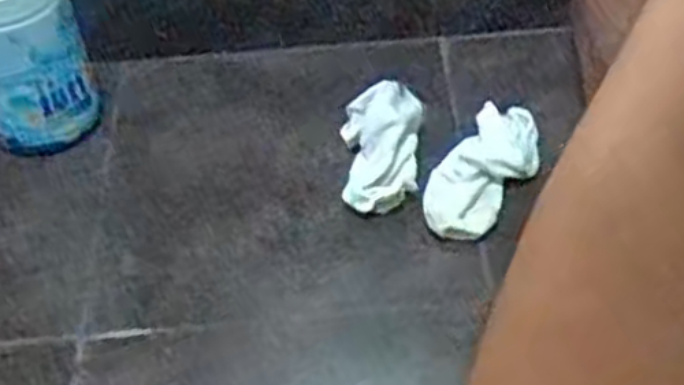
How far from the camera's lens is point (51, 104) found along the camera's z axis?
0.747 m

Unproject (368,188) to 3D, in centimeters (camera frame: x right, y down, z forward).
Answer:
(2.1, -0.3, 73.2)

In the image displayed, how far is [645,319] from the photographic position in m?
0.267

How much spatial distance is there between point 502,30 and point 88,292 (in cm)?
44.5

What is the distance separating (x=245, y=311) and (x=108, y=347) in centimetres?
9.8

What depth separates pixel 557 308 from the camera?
0.269 meters

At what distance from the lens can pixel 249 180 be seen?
0.780m

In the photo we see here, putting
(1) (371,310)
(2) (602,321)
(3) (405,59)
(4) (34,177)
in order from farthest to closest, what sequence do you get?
(3) (405,59) → (4) (34,177) → (1) (371,310) → (2) (602,321)

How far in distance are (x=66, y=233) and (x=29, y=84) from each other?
0.118m

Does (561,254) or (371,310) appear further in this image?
(371,310)

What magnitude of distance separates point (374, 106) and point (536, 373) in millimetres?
492

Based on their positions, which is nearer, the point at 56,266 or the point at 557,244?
the point at 557,244

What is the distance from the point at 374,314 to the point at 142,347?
0.543 ft

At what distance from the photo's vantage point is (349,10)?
886 mm

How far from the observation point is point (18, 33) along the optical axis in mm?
694

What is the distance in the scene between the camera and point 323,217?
0.752 metres

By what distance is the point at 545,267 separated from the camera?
0.904ft

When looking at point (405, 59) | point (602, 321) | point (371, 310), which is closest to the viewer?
point (602, 321)

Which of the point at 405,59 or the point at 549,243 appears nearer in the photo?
the point at 549,243

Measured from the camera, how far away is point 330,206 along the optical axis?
758 millimetres

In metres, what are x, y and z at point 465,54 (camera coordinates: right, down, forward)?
(0.119, -0.132, 0.883)

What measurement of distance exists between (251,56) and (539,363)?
2.091 feet

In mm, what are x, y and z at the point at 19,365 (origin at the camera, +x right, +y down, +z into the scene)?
(-224, 119, 666)
